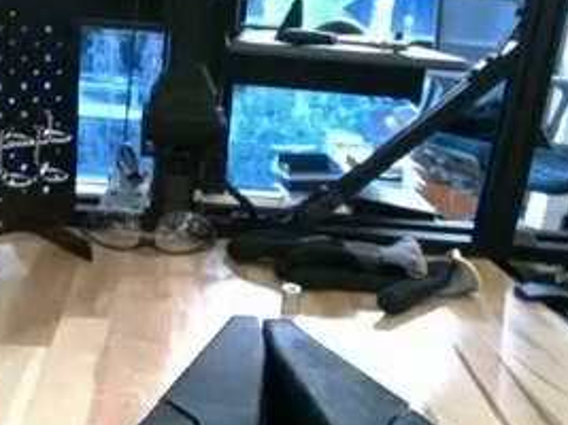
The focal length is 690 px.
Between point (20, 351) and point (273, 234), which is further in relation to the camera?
point (273, 234)

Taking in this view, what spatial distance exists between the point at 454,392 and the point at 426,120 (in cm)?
35.3

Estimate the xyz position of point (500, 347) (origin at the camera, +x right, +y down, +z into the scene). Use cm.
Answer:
(17.3, 11.0, 59.0)

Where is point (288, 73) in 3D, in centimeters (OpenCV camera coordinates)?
(0.2, -21.1, 106.1)

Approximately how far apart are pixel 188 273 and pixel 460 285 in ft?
0.86

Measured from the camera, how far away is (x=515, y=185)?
80.0cm

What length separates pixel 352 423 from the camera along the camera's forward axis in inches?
2.79

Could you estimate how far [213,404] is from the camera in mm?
73

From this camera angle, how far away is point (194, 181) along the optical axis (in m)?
0.75

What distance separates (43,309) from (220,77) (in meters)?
0.60

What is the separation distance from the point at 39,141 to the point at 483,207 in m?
0.49

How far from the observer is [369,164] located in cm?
78.4

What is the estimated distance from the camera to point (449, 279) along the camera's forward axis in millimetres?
694

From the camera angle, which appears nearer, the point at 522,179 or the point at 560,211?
the point at 522,179

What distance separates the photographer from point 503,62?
76.0 cm

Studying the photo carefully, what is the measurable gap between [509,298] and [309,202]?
0.742 ft

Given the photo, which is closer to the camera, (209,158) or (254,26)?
(209,158)

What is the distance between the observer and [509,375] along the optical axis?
54.5 cm

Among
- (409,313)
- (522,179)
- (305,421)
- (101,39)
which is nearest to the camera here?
(305,421)

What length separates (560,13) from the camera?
746 millimetres

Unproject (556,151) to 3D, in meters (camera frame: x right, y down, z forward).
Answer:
(0.951, -0.214, 2.624)

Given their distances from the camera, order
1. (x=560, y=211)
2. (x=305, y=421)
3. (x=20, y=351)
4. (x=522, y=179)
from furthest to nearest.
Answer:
(x=560, y=211), (x=522, y=179), (x=20, y=351), (x=305, y=421)

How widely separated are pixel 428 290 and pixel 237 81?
0.53 m
